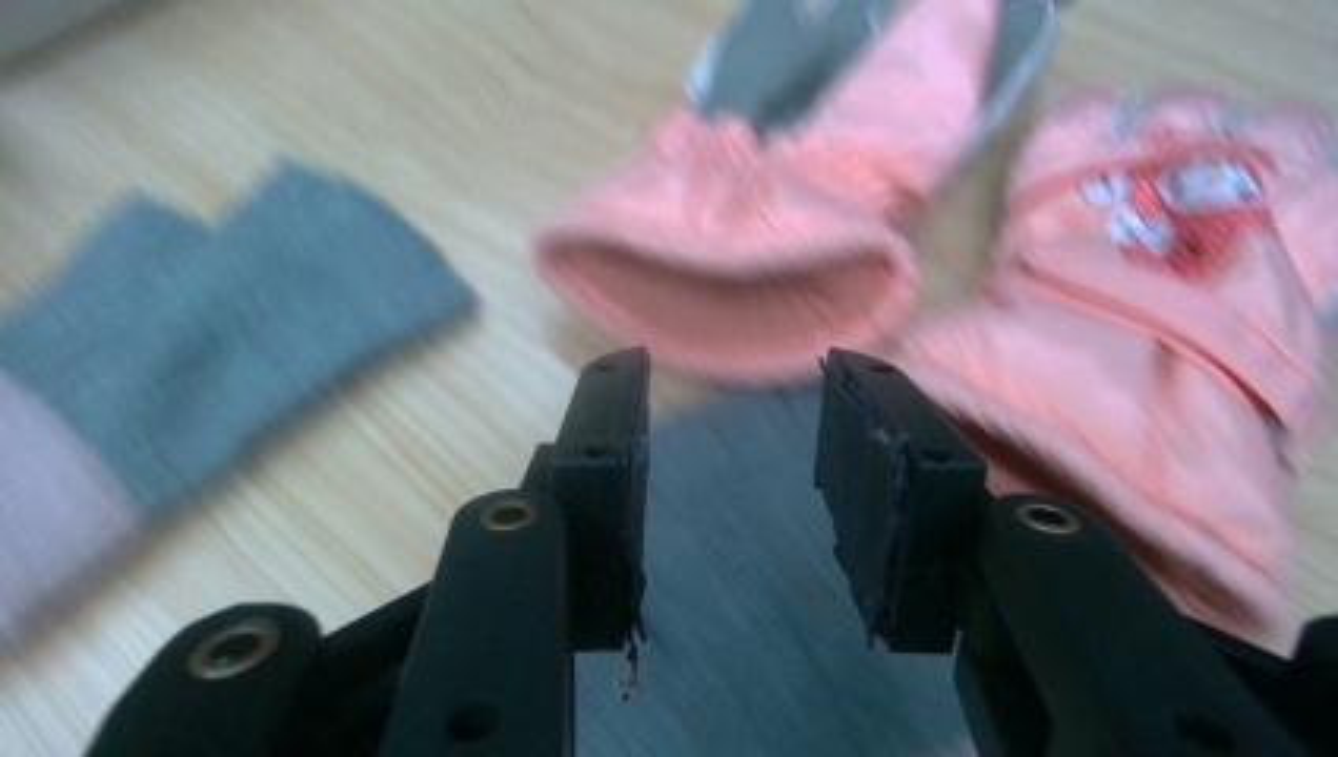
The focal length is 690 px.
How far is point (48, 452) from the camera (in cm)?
16.6
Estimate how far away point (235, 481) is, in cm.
18.3
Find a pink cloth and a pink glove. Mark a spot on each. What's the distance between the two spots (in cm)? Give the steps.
Pink cloth: at (727, 253), depth ≈ 16.6 cm
Pink glove: at (1121, 370), depth ≈ 14.4 cm
Difference across the image ≈ 8.6 cm
Depth difference = 16.6 − 14.4 = 2.2 cm
Total distance = √(difference across the image² + depth difference²) = √(8.6² + 2.2²) = 8.9 cm
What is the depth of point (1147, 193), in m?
0.19
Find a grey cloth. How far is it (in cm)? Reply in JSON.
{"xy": [768, 686], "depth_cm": 15.3}
